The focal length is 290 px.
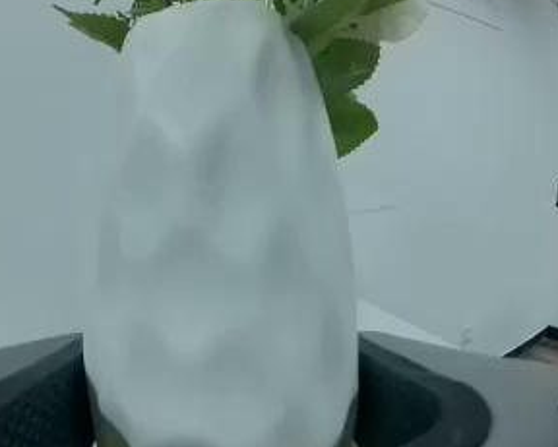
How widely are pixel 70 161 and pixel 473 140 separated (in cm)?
219.5

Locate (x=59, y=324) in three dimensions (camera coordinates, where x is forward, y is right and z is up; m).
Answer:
(1.033, -0.926, -0.471)

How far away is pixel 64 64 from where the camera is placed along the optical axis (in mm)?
960

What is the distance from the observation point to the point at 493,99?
5.622 feet

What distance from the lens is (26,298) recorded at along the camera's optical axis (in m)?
0.981

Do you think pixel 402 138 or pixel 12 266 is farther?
pixel 402 138

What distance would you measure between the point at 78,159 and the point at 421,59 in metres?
1.894

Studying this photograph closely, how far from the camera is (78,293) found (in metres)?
1.055

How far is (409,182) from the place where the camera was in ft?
4.926

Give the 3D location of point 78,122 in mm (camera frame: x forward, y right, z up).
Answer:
(1004, -842, 417)

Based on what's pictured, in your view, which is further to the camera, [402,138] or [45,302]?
[402,138]

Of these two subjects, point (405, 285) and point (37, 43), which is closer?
point (37, 43)

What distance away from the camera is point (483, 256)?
1.714 meters

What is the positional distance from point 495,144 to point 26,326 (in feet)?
9.207

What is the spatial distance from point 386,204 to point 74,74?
1.605 metres

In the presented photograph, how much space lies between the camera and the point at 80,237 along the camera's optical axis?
104.3cm

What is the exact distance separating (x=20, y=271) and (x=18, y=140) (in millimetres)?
587

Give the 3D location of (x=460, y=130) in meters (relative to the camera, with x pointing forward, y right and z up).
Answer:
(1.610, 1.104, 0.524)

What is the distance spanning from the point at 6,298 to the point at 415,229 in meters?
2.007

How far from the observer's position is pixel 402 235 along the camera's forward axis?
4.924ft

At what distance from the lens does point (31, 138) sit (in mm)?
944
